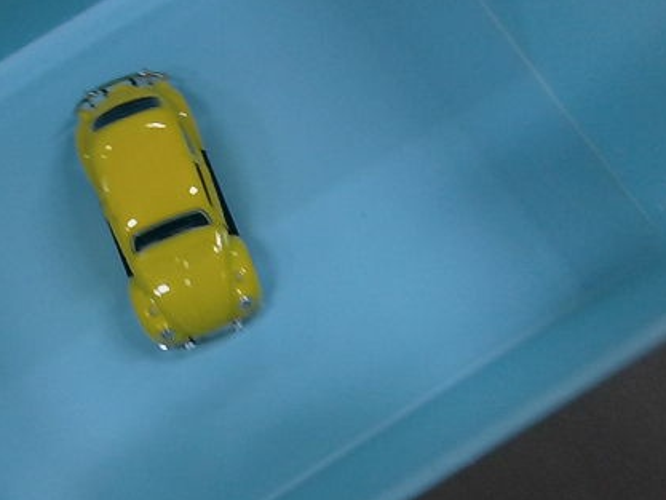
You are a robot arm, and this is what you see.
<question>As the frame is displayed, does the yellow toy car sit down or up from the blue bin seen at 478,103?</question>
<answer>down</answer>
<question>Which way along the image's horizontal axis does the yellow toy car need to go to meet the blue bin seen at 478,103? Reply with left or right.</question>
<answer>right</answer>
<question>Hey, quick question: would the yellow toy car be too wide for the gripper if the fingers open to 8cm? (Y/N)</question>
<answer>N</answer>
